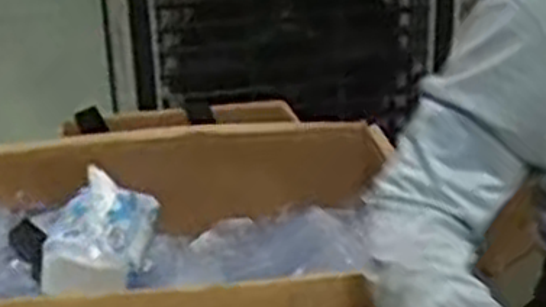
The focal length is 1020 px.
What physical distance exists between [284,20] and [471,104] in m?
1.093

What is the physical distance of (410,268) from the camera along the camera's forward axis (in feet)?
2.494

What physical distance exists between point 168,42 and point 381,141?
73.4 cm

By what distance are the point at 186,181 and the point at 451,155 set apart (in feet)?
1.752

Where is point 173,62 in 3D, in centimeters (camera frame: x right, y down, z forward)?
(-18.0, -16.3, 186.1)

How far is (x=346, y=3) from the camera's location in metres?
1.844

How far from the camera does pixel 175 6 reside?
1815 mm

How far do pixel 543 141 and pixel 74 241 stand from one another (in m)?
0.474

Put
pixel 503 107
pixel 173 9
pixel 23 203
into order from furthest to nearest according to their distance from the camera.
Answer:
pixel 173 9 > pixel 23 203 > pixel 503 107

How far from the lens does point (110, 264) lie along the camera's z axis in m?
1.014

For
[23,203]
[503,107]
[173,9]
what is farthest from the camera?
[173,9]

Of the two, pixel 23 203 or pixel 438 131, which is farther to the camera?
pixel 23 203

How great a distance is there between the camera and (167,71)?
73.53 inches

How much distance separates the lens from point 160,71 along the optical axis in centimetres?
187.1

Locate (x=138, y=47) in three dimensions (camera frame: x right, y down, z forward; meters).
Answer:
(-0.243, -0.192, 1.866)

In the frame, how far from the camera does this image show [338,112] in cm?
194.7

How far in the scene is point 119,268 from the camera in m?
1.018

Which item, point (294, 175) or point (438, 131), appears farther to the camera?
point (294, 175)

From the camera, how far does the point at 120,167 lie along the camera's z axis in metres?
1.255

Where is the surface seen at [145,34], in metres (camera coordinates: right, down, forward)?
(-0.226, -0.212, 1.839)

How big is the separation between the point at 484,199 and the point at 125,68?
1.233 metres

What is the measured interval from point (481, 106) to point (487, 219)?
0.294 ft
